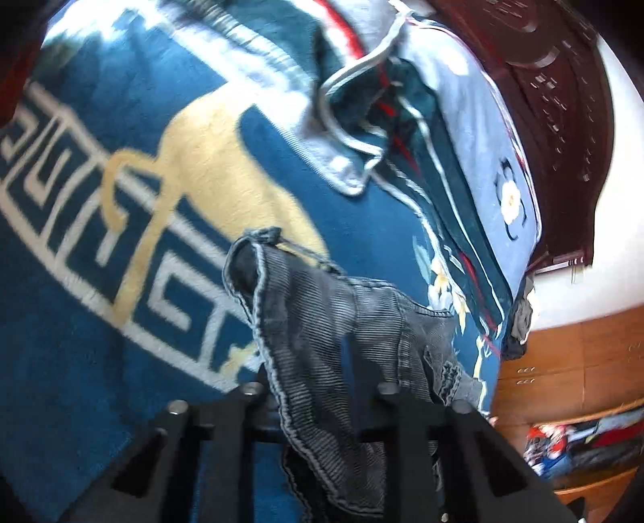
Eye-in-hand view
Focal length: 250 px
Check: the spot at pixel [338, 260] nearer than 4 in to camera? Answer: No
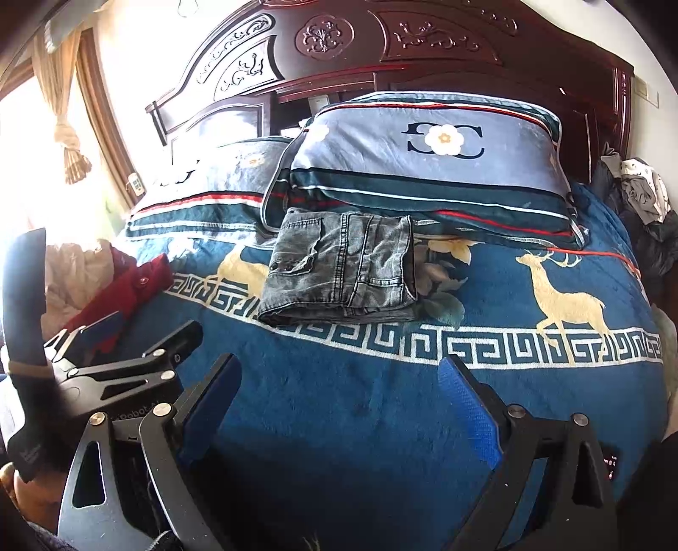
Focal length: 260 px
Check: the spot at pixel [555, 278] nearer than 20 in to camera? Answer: Yes
